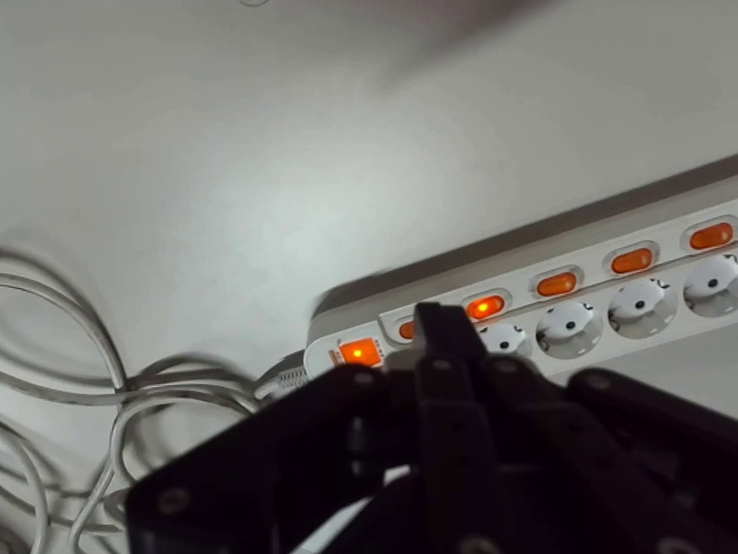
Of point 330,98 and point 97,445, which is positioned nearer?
point 330,98

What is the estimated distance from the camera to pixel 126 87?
0.316 metres

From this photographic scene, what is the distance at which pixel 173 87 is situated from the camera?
31.6cm

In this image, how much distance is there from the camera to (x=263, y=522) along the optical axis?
8.6 centimetres

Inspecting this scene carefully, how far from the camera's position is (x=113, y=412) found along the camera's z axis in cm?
41.2

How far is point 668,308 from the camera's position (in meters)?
0.338

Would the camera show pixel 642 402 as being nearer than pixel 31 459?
Yes

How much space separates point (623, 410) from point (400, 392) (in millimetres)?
45

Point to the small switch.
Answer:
(485, 308)

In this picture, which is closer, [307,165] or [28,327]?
[307,165]

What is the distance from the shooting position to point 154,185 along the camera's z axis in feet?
1.113

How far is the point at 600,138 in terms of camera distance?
1.083 ft

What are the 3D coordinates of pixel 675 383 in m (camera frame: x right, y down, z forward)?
(0.211, 0.074, 0.401)

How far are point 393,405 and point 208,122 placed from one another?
253mm

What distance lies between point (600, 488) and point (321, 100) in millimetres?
276

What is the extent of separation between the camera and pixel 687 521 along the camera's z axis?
0.249 ft

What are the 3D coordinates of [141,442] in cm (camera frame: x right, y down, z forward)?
(-17.5, 12.7, 42.5)

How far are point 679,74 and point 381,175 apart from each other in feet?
0.556
